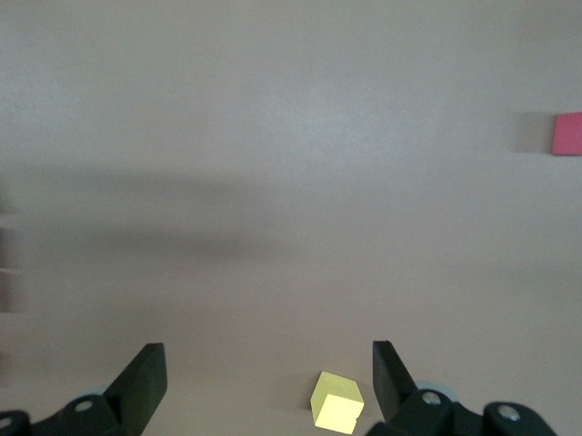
<question>i need the depth for the point at [368, 122]
A: 20.2in
B: 41.9in</question>
<answer>A</answer>
<question>i need the depth for the point at [557, 162]
A: 21.3in
B: 9.7in</question>
<answer>A</answer>
<question>i need the depth for the point at [569, 123]
A: 43.3in
B: 20.0in
C: 93.6in</question>
<answer>B</answer>
<question>i need the depth for the point at [202, 282]
A: 44.7in
B: 31.0in
C: 21.5in</question>
<answer>C</answer>
<question>i need the depth for the point at [108, 123]
A: 40.9in
B: 9.2in
C: 19.4in</question>
<answer>C</answer>
